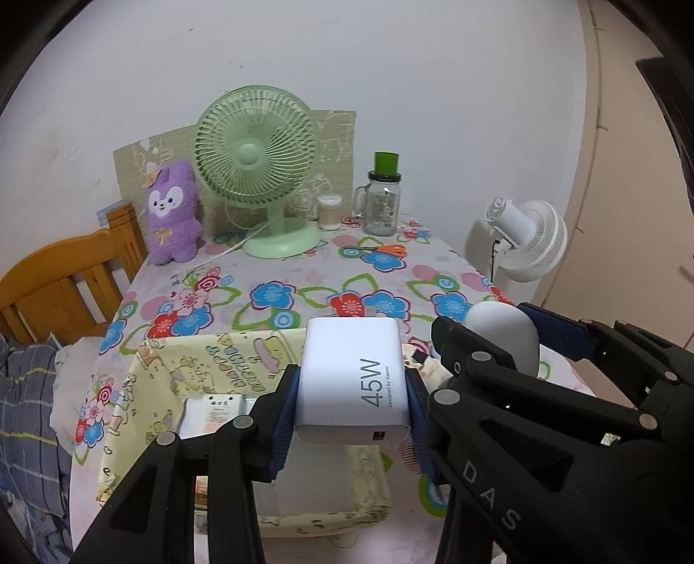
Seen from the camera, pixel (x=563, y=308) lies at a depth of 102.3 centimeters.
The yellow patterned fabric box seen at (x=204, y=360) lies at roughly 21.2 centimeters from the camera.
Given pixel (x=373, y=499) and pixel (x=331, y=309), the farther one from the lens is pixel (x=331, y=309).
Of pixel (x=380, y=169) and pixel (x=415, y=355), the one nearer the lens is pixel (x=415, y=355).
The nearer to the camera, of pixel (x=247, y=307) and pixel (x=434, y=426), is pixel (x=434, y=426).
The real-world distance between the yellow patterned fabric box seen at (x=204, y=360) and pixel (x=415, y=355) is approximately 23.4 centimeters.
